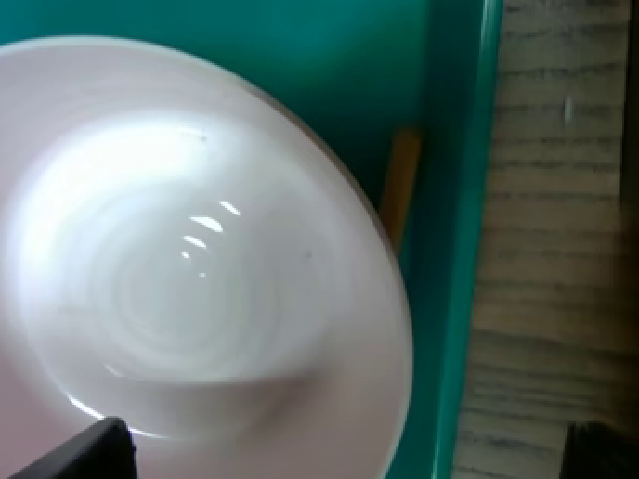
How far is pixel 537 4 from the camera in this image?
0.140m

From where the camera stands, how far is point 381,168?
15.1 cm

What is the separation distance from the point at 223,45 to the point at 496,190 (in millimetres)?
78

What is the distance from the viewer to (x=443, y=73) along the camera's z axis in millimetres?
140

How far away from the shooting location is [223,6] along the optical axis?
0.150 metres

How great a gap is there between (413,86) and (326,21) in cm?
2.6

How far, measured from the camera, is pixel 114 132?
0.139m

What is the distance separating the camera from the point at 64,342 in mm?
158

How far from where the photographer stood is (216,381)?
6.25 inches

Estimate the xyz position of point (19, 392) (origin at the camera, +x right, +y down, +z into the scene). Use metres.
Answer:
(-0.075, 0.038, 0.154)

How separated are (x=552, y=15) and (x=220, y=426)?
0.433ft

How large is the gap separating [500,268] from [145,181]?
0.091 m

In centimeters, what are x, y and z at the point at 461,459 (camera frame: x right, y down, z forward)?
(4.0, 6.1, 16.7)

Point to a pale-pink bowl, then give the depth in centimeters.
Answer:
(114,273), 15.5 centimeters

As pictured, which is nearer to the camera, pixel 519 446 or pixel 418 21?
pixel 418 21

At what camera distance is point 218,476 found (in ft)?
0.501

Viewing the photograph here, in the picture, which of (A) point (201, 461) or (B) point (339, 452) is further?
(A) point (201, 461)
